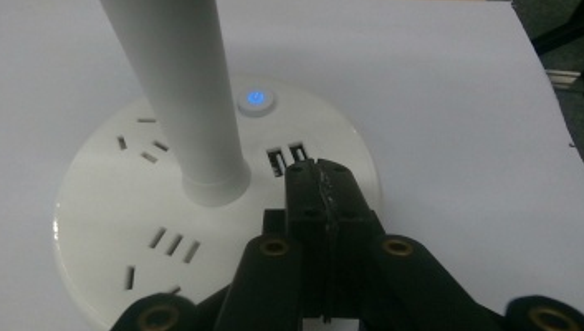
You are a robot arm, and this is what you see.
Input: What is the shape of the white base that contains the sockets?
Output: Round and flat, like a disc.
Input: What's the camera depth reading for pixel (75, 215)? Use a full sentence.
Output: From where the picture was taken, pixel (75, 215) is about 12.0 centimeters away.
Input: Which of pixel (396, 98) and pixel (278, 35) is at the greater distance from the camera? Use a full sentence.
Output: Of the two, pixel (396, 98) and pixel (278, 35), the farther is pixel (278, 35).
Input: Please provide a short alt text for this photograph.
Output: A black gripper is positioned over a white device with power sockets and USB ports.
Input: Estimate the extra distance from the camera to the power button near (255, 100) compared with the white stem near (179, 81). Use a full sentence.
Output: Behind the white stem near (179, 81), at a greater camera distance, sits the power button near (255, 100), by 6.9 centimeters.
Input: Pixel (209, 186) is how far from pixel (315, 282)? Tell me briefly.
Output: Straight-line distance, pixel (315, 282) to pixel (209, 186): 5.4 centimeters.
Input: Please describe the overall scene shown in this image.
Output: A white device with an upright column, several slotted power sockets, two USB ports and an illuminated blue button rests on a pale, flat surface. A black mechanical gripper with brass-coloured fittings at its joints extends into view from the bottom of the image. A darker area is visible beyond the edge of the surface on the right.
